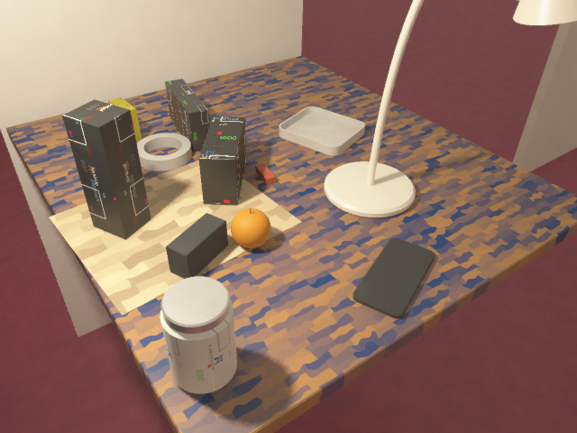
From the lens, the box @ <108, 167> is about 73.3 cm away.
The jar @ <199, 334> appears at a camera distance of 53.6 cm.
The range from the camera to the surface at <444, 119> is 279.7 cm.
